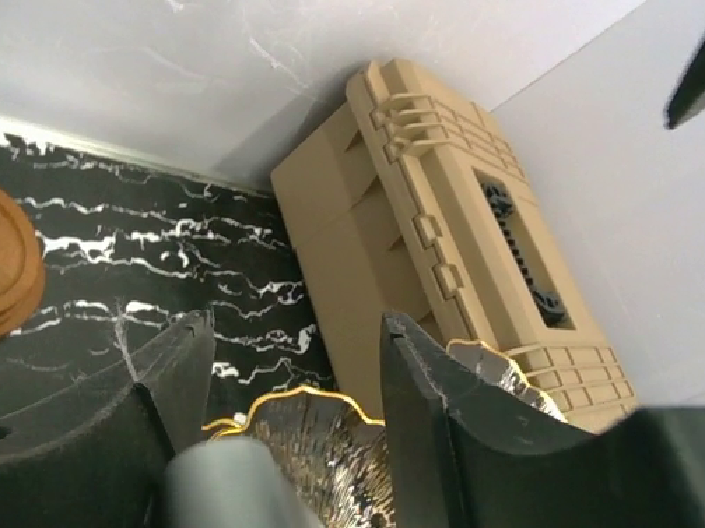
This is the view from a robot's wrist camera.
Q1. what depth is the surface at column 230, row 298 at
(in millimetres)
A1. 571 mm.

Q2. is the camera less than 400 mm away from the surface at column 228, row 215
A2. No.

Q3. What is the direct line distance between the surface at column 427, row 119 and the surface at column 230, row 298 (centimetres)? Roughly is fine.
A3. 25 cm.

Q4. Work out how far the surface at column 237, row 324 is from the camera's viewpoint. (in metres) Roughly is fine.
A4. 0.56 m.

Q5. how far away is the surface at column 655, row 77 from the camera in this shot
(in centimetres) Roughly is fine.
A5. 69 cm.

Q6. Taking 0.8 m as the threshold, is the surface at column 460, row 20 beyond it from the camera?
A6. No.

